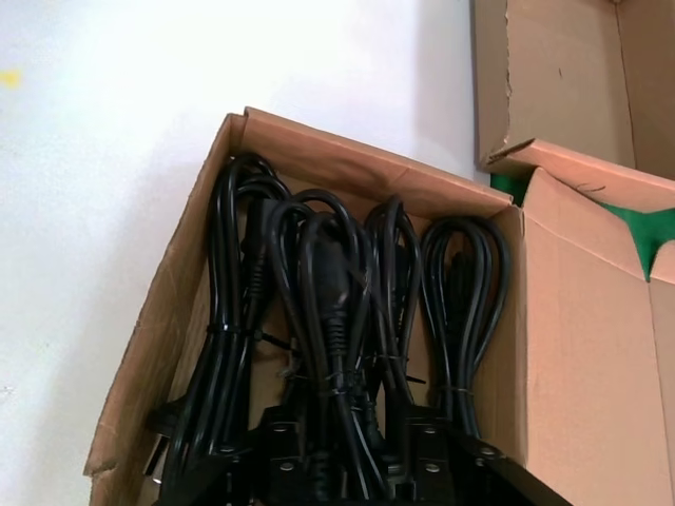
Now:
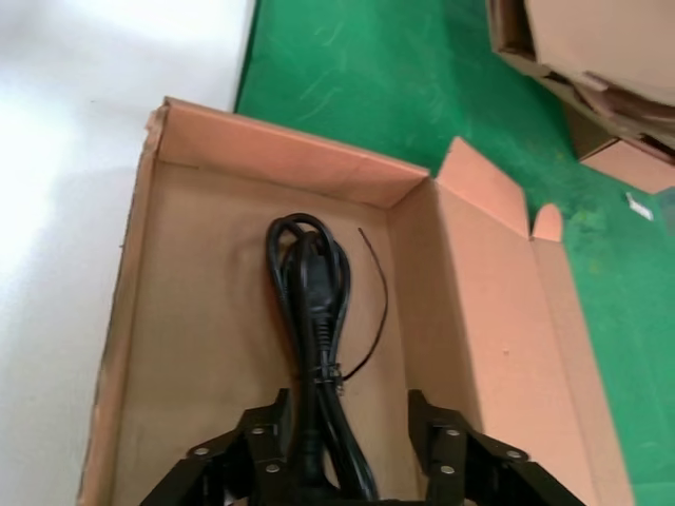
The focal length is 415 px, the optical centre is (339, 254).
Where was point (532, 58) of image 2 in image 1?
out of view
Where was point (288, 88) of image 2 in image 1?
out of view
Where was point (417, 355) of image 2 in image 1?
[641, 94]
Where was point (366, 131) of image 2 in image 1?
out of view
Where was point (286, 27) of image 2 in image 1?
out of view
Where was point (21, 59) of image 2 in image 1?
out of view
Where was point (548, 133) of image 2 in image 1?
out of view
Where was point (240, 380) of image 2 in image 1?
[533, 78]
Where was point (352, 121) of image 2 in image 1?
out of view
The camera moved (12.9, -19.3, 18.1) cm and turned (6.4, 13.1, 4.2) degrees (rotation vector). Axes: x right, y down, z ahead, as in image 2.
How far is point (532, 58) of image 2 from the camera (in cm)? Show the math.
Same point in image 1: out of view, so can't triangulate
Depth ≈ 35.4 cm
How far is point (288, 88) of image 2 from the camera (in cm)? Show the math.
Same point in image 1: out of view, so can't triangulate
Depth ≈ 33.1 cm
